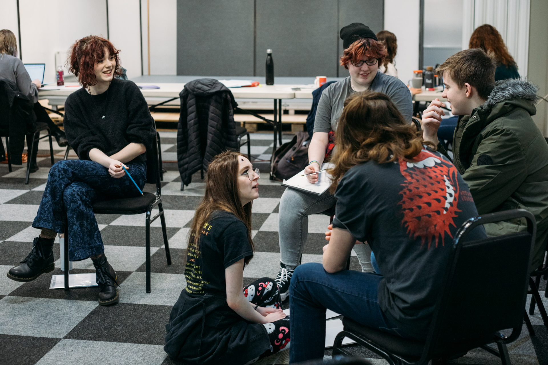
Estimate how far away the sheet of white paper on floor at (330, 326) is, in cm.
194.2
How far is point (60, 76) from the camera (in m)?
5.172
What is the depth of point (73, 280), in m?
2.408
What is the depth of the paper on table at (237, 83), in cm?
453.5
